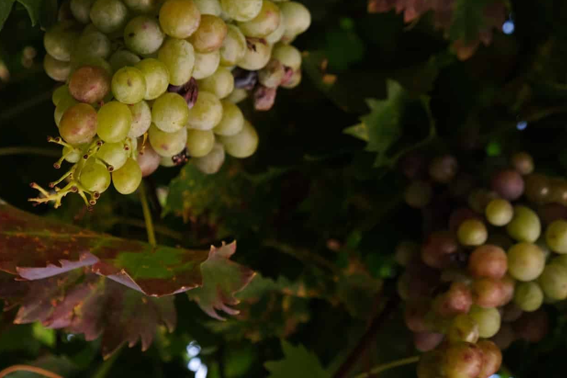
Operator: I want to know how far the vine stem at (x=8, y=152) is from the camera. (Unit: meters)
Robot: 0.743 meters
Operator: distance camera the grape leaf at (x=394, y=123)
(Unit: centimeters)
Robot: 65.9 centimeters
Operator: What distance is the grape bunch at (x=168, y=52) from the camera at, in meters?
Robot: 0.537 meters
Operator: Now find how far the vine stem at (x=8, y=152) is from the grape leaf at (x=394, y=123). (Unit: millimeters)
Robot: 273 millimeters
